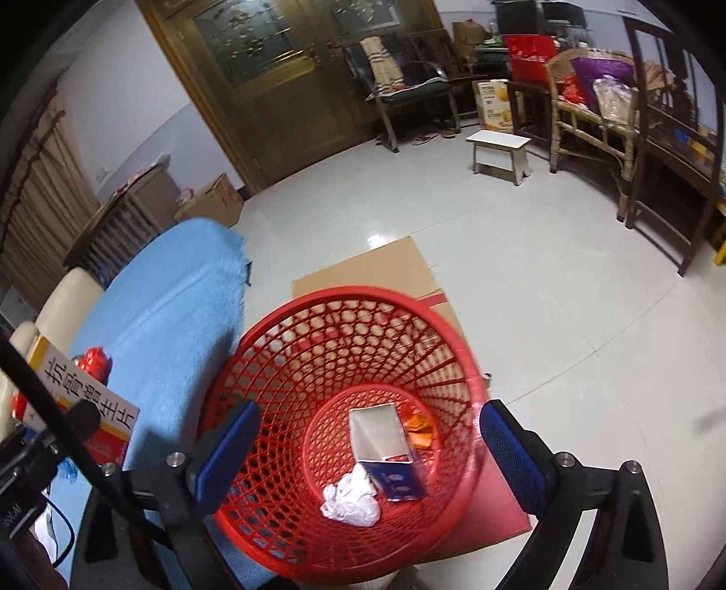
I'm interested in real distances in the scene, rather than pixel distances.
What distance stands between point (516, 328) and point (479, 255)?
1.120 feet

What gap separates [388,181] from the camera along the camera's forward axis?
5.067 ft

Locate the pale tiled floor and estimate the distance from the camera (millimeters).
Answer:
(522, 282), 845 millimeters

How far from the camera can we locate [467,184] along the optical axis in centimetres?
127.2

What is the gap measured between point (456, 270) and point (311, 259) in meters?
0.705

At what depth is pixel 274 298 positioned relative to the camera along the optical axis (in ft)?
4.130

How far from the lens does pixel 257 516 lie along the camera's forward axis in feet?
0.594

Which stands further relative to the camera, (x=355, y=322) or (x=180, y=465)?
(x=355, y=322)

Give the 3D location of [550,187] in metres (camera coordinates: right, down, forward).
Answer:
(0.918, -0.661, 1.064)

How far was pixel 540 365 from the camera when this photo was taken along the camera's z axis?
674 mm

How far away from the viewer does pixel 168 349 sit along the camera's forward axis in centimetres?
21.8

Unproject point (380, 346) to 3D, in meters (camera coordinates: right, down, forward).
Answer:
(0.013, 0.028, 0.287)

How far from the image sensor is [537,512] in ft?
0.184

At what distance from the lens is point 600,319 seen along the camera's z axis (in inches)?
25.88

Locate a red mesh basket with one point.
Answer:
[282,327]

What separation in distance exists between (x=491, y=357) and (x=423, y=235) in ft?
2.059

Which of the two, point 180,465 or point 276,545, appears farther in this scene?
point 276,545

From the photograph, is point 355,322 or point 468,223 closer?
point 355,322

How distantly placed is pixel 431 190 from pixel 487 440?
1.468 m
